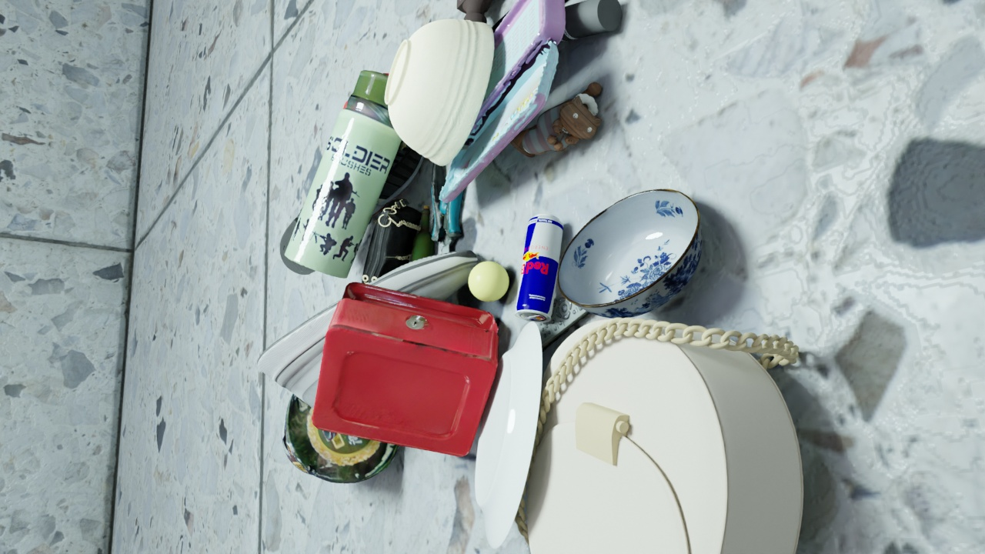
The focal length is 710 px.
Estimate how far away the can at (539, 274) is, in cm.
62.7
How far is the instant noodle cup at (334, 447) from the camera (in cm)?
85.0
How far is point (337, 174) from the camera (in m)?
0.763
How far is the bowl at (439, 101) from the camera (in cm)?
72.1
